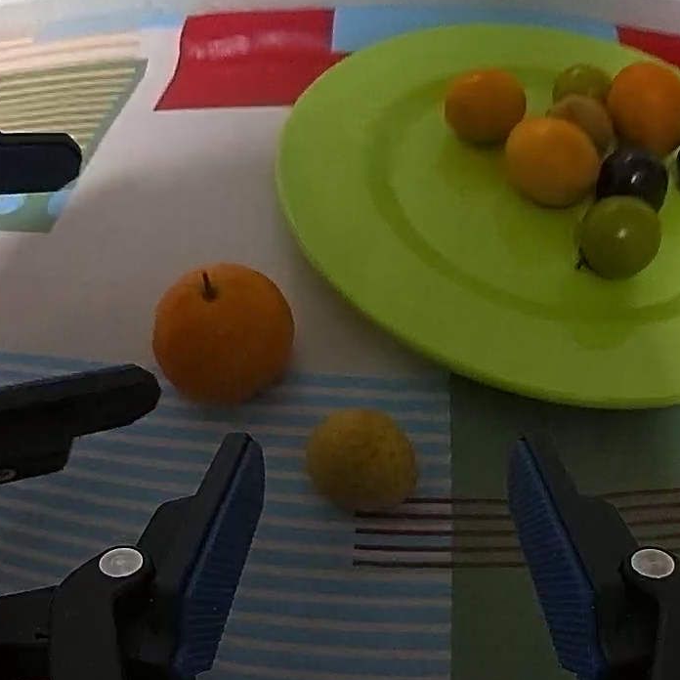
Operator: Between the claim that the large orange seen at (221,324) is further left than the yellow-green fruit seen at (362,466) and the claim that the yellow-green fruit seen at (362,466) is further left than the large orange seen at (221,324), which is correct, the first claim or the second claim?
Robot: The first claim
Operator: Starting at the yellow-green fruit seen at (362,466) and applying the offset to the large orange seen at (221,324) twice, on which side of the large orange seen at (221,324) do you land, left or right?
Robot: Left
